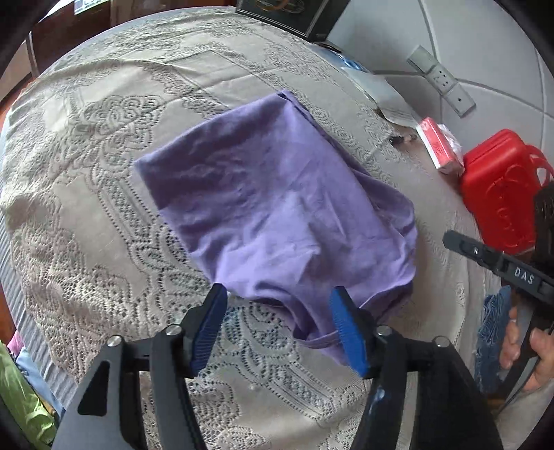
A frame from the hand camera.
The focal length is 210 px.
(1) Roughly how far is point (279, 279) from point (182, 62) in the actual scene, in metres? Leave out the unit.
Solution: 0.348
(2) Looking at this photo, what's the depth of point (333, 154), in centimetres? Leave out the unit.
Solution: 19.4
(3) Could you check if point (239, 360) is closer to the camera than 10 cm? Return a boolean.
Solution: False
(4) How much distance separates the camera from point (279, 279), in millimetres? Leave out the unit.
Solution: 143
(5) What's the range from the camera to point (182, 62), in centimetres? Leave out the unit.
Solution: 22.9
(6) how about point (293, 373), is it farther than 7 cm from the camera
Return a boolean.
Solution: True
